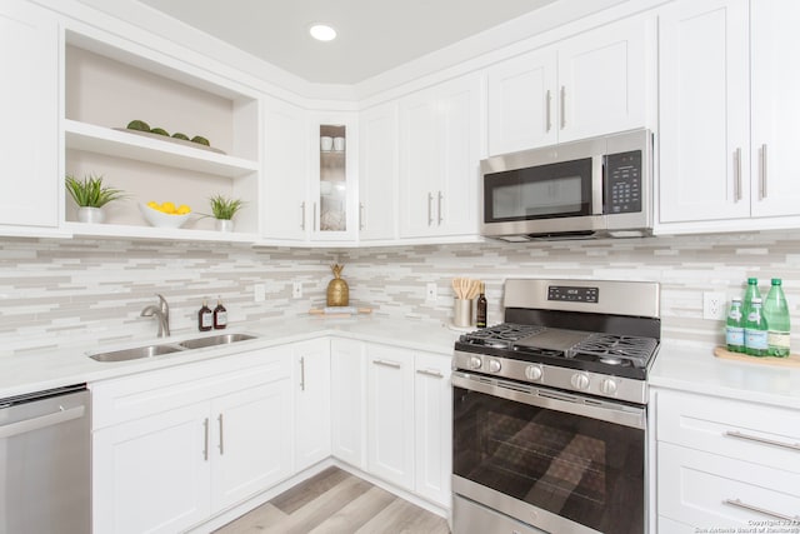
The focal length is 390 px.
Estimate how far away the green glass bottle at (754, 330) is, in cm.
153.6
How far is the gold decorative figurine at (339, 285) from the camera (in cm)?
301.0
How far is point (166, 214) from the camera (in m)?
1.977
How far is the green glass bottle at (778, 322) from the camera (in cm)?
153.0
